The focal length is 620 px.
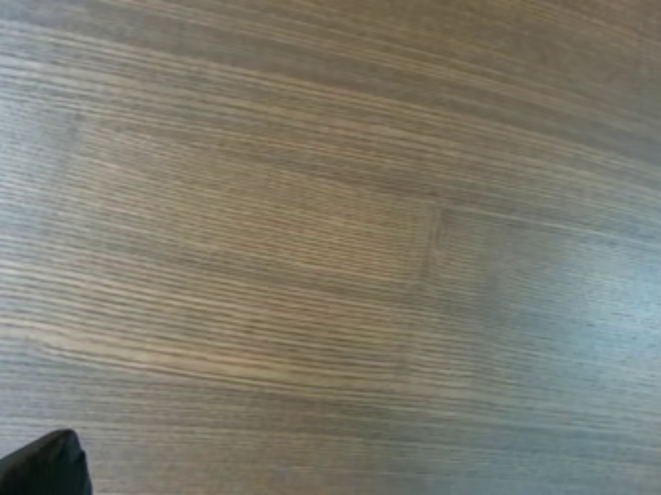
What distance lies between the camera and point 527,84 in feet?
0.987

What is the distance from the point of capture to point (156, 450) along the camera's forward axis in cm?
28.0

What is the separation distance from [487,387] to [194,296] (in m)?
0.152

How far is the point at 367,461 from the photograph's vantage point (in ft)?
0.988

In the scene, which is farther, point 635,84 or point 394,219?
point 635,84

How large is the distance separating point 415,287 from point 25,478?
0.753ft

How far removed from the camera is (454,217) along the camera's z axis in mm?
299

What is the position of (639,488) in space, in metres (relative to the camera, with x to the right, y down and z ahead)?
(0.177, 0.139, 0.337)

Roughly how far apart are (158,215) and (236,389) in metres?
0.085

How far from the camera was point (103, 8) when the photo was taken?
10.22 inches

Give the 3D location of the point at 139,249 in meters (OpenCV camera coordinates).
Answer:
(-0.080, 0.001, 0.271)

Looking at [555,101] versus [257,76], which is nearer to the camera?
[257,76]

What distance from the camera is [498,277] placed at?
0.307m

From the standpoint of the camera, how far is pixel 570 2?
0.989 ft

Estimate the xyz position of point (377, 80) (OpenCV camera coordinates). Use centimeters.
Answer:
(2.2, -7.8, 28.5)

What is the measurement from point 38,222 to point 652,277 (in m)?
0.305

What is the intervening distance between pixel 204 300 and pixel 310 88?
10.6 cm

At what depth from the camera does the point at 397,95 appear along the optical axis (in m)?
0.288

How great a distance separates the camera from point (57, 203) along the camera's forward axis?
0.263 meters

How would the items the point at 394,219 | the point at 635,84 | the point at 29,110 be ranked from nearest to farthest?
the point at 29,110 < the point at 394,219 < the point at 635,84

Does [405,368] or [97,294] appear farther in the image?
[405,368]

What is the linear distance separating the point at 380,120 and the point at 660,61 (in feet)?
0.531

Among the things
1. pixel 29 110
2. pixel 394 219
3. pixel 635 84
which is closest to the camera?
pixel 29 110
